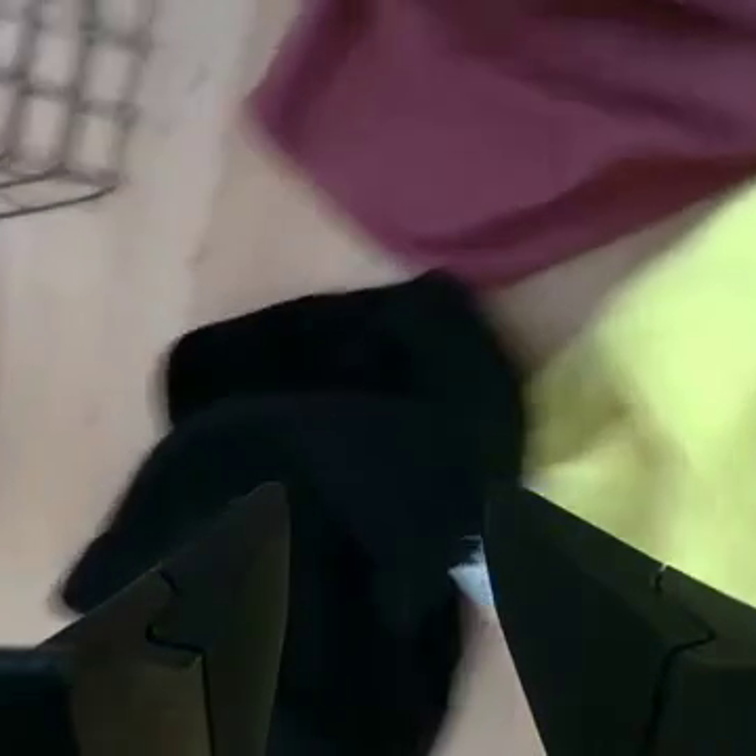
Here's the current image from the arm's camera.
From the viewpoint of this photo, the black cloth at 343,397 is 0.21 m away.
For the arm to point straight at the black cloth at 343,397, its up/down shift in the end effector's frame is 0.02 m down.
